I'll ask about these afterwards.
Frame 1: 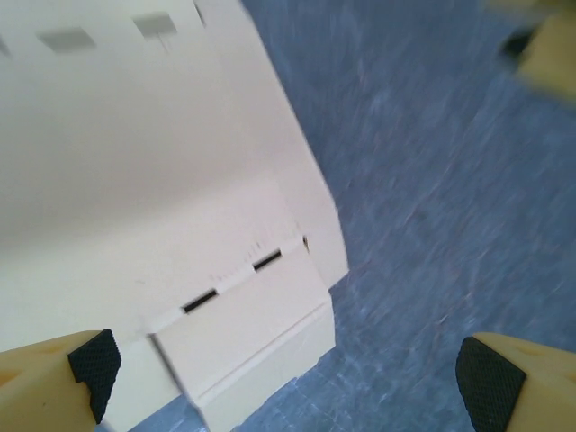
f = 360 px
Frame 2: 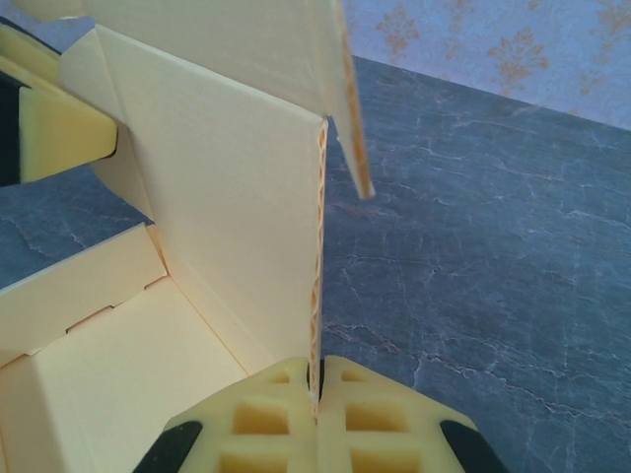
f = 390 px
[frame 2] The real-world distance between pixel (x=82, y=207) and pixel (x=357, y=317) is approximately 0.23 m.
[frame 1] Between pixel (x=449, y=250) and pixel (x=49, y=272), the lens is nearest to pixel (x=49, y=272).
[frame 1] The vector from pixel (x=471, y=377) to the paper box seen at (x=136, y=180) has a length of 0.18 m.
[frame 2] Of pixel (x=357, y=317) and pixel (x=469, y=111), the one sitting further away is pixel (x=469, y=111).
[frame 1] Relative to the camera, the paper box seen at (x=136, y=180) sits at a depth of 0.20 m.
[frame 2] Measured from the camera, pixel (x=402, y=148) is 0.34 m away.
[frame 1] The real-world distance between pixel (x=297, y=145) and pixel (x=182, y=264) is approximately 0.11 m.
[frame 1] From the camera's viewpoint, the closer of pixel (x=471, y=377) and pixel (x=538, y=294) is pixel (x=471, y=377).
